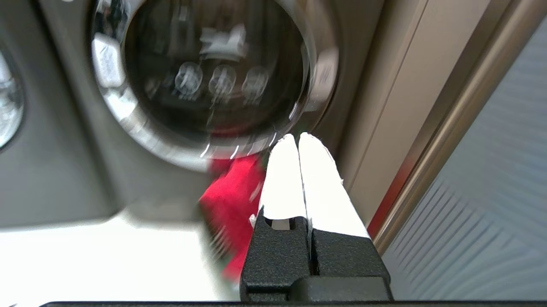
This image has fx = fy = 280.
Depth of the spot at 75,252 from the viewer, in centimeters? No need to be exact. 88 centimeters
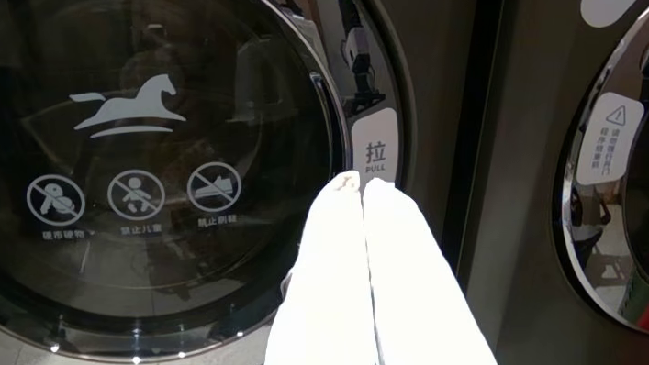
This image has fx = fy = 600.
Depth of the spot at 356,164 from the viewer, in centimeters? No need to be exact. 63 centimeters
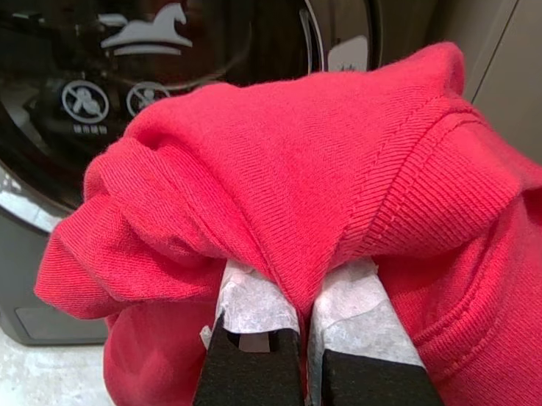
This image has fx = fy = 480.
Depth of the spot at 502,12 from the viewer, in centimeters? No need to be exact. 56 centimeters
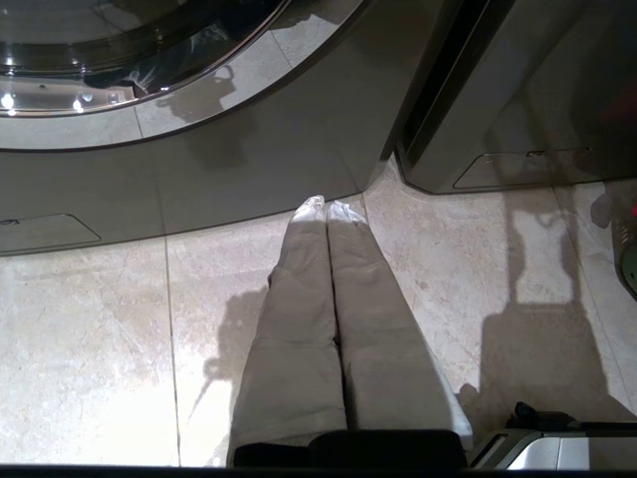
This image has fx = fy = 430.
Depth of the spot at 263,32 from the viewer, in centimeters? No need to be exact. 34 centimeters
